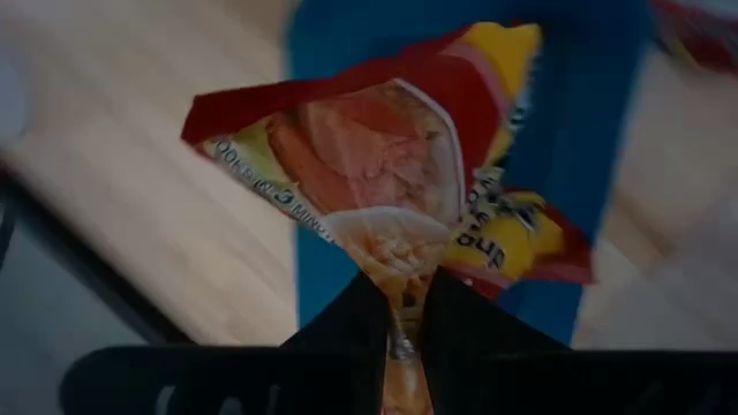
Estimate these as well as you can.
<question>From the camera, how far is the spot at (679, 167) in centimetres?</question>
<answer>17.7</answer>
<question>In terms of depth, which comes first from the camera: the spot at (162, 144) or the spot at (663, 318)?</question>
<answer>spot at (663, 318)</answer>
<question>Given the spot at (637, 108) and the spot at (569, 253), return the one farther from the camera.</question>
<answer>spot at (637, 108)</answer>
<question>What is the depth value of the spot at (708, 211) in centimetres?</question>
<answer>17.9</answer>
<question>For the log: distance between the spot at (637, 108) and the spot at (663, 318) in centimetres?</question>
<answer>11.5</answer>
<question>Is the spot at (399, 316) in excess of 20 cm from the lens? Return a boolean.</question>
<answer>false</answer>
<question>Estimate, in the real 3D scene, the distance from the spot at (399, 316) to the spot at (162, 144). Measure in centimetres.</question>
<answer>25.0</answer>
